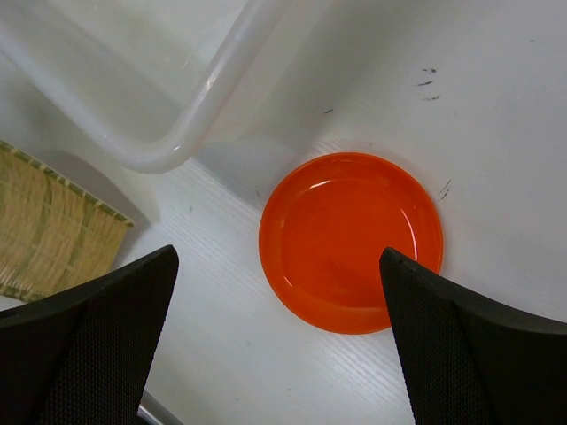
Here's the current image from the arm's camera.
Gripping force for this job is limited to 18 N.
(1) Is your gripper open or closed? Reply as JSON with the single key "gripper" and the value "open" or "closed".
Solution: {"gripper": "open"}
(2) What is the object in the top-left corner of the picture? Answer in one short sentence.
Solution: It is a whitish plastic container with a rounded corner.
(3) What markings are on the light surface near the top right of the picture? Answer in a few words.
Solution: Small dark scuff-like marks
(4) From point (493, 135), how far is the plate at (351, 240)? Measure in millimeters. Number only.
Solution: 138
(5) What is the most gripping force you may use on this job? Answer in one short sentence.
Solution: The gripping force limit is 18 N.
